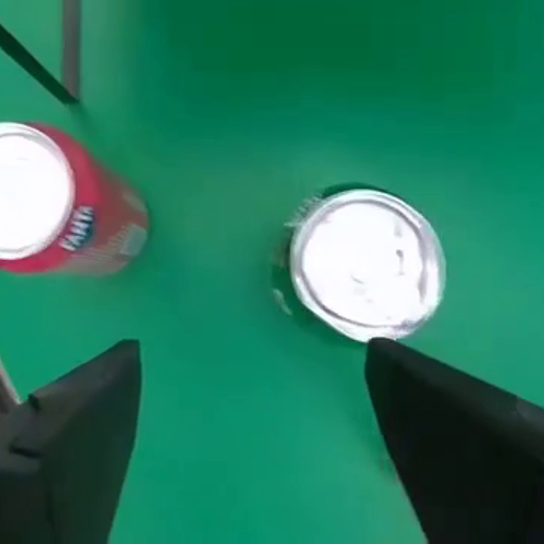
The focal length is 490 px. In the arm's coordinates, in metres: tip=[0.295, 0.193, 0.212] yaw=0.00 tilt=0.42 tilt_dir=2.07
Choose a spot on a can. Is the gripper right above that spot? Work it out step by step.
Can: at (40, 209)
Where the gripper would land: (288, 307)
Offset right in the image ~ -0.095 m
Offset up in the image ~ 0.046 m
Image right, in the arm's axes = (cos(yaw), sin(yaw)) = (cos(0.00), sin(0.00)) = (1.000, 0.000)
Image up, in the arm's axes = (-sin(yaw), cos(yaw)) = (0.000, 1.000)
Move = offset right * image right + offset up * image up = -0.095 * (1.000, 0.000) + 0.046 * (0.000, 1.000) = (-0.095, 0.046) m
Target = tip + move = (0.295, 0.193) + (-0.095, 0.046) = (0.200, 0.239) m
Length of the move = sqrt((-0.095)**2 + 0.046**2) = 0.106 m
Lined up (within 0.02 m)? 0.106 >= 0.02, so no
